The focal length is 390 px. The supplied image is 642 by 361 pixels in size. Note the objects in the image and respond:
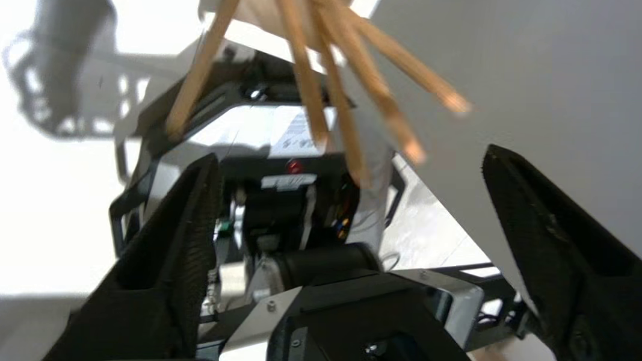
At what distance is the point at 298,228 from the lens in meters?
0.82

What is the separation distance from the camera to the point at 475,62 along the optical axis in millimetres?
224

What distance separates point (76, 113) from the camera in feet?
2.44

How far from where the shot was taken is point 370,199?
817 mm

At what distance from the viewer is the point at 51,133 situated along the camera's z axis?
0.75 m

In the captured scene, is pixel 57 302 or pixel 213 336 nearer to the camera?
pixel 213 336

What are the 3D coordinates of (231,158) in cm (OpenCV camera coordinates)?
(-14.3, -3.4, 63.3)

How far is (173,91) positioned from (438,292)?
1.969 ft

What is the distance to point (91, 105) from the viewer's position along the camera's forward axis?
29.30 inches

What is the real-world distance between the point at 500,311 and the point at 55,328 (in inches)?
43.75

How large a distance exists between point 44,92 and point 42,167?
167mm

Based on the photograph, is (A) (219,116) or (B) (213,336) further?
(A) (219,116)

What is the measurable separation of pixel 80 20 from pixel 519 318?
0.86 m

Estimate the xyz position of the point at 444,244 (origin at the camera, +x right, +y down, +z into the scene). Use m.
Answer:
(0.443, 0.231, 1.424)

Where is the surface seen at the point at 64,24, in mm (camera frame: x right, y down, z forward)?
(-422, -257, 650)

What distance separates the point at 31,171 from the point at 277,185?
503 millimetres

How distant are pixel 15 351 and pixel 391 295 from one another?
1.14 metres

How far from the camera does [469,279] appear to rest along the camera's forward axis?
0.56 meters

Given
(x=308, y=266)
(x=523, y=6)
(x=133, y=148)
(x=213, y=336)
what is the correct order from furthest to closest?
(x=133, y=148), (x=308, y=266), (x=213, y=336), (x=523, y=6)

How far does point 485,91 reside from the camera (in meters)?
0.22

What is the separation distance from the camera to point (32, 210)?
2.744 feet

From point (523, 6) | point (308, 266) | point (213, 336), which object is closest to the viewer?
point (523, 6)

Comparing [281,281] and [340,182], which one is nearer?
[281,281]
